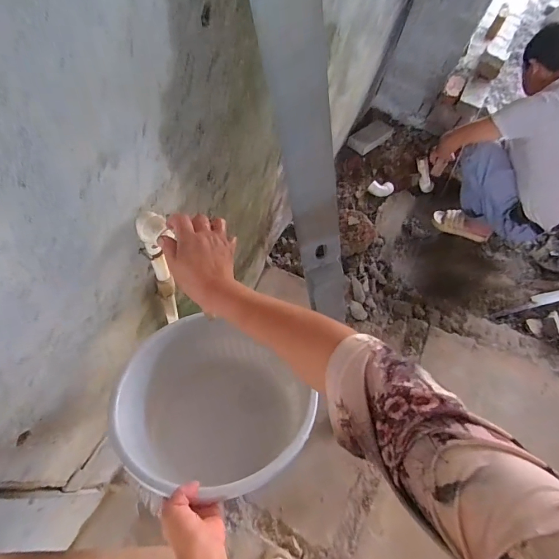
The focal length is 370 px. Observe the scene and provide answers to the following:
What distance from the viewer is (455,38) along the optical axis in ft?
5.497

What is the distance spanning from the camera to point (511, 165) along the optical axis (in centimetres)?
146.8

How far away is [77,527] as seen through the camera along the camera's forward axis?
95.8 centimetres

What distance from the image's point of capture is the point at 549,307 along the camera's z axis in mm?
1602

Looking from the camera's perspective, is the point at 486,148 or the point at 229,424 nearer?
the point at 229,424

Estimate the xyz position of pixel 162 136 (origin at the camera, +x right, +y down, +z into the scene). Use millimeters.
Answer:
(-167, -202, 533)

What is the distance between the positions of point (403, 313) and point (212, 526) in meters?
1.240

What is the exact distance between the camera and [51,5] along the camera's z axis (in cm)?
30.9

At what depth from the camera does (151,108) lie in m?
0.478

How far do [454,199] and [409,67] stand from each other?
0.670 m

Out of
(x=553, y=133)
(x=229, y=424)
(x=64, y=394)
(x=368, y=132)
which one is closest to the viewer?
(x=64, y=394)

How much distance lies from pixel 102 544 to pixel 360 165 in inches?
71.16

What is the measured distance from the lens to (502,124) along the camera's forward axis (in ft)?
4.872

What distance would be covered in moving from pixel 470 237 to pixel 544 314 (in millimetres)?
438

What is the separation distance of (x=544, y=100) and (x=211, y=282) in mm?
1458

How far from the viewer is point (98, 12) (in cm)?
35.2

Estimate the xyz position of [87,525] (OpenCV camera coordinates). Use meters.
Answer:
(-0.538, 0.690, 0.997)

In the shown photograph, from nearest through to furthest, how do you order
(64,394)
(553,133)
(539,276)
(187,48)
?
1. (187,48)
2. (64,394)
3. (553,133)
4. (539,276)

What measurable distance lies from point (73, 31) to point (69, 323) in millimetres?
374

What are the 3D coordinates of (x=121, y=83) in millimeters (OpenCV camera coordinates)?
(-175, -215, 414)

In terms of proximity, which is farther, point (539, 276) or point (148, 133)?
point (539, 276)

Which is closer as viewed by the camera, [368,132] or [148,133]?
[148,133]

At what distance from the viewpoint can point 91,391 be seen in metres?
0.699
